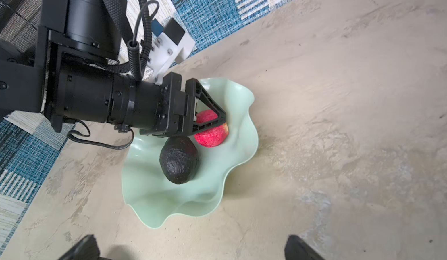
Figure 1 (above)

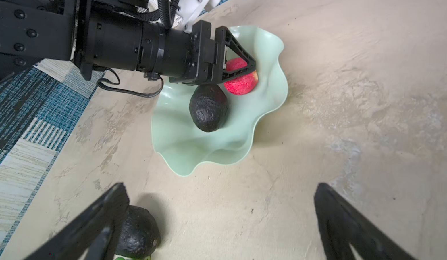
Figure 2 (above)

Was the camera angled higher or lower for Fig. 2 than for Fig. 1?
lower
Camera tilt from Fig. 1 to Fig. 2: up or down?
down
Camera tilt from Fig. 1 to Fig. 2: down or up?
down
